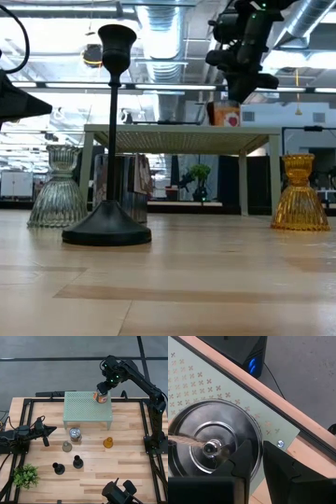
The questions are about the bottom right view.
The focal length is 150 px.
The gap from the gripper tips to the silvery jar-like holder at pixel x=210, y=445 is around 3.4 centimeters.
